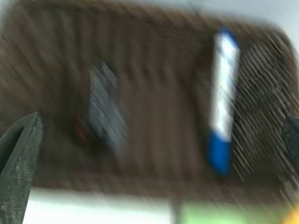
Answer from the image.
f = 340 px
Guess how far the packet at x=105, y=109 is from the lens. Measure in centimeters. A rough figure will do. About 40 centimeters.
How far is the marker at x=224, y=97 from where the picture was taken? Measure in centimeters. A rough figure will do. About 37 centimeters.
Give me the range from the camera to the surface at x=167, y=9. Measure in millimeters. About 355 millimeters.
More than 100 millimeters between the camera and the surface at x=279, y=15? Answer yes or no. Yes.
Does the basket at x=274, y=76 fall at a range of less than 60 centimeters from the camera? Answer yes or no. Yes.
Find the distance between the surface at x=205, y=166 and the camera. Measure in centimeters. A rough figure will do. About 39 centimeters.
